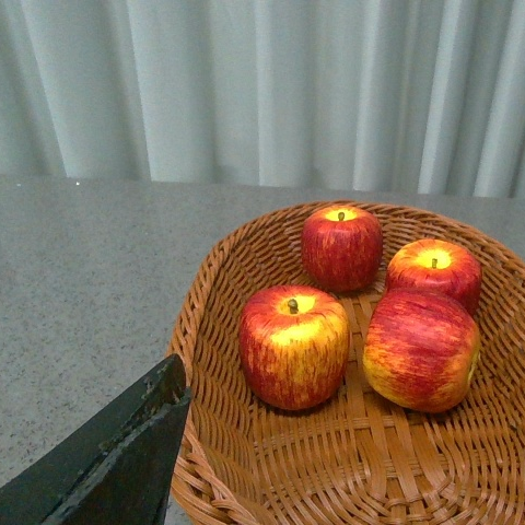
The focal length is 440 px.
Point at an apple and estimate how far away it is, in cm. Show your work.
Location: (293, 327)
Edges: (294, 286), (294, 409)
Span in the image = 409 - 286 = 123 px
Real span ~ 7.3 cm
Depth = focal length * real span / span in the image = 440 * 7.3 / 123 = 26.1 cm
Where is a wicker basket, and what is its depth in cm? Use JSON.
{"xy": [357, 459], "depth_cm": 23.8}
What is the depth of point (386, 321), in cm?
24.9
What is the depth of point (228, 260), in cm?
33.4
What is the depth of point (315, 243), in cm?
34.7
